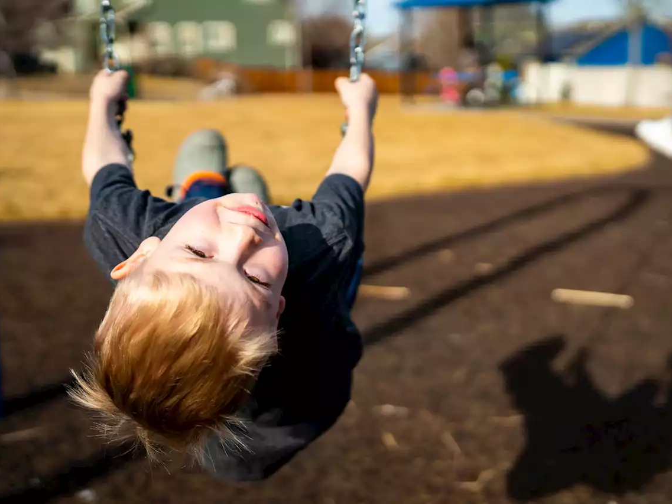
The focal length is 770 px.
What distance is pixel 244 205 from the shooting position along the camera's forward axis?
1.37 metres

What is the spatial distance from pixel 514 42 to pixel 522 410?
3099 centimetres

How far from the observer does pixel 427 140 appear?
1151 cm

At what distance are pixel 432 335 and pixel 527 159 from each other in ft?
21.5

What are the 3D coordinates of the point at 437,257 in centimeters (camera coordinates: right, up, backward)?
(68, -4, -520)

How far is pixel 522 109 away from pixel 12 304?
15.5m

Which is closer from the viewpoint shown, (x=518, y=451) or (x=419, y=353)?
(x=518, y=451)

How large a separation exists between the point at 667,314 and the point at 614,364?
2.83 feet

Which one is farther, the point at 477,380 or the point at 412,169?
the point at 412,169

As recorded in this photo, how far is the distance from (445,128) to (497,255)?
805 centimetres

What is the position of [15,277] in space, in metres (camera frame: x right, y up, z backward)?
(-1.93, -0.15, -4.62)

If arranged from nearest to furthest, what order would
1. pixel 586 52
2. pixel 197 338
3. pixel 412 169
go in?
pixel 197 338 < pixel 412 169 < pixel 586 52

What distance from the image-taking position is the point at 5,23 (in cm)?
2684

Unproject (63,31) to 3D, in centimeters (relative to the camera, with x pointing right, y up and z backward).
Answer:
(-1013, 820, -2854)

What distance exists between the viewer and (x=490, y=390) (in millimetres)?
3155

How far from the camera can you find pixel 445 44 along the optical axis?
103ft

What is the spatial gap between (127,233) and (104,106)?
0.43 metres

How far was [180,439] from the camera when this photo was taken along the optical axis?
4.59ft

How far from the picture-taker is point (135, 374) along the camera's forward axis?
4.35ft

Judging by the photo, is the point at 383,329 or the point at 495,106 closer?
the point at 383,329

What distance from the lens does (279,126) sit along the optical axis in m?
13.2

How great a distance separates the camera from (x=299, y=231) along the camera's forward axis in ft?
5.22

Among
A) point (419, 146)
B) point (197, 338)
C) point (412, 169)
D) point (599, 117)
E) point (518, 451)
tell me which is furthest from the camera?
point (599, 117)
